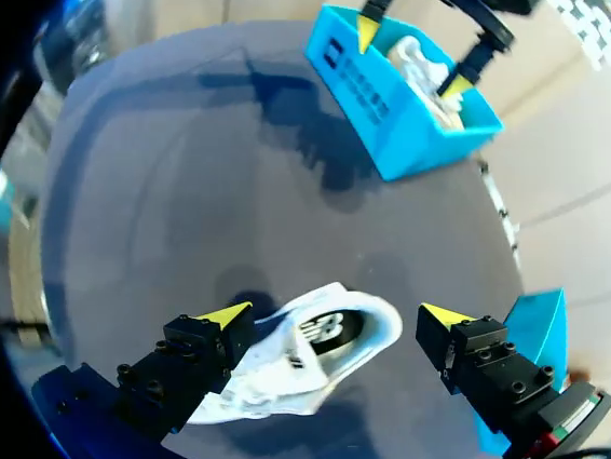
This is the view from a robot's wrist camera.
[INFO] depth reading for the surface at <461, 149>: 33.5 centimeters.
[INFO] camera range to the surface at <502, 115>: 128.9 centimeters.
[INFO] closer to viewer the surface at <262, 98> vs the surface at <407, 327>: The surface at <407, 327>.
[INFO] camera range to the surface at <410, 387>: 26.8 centimeters.
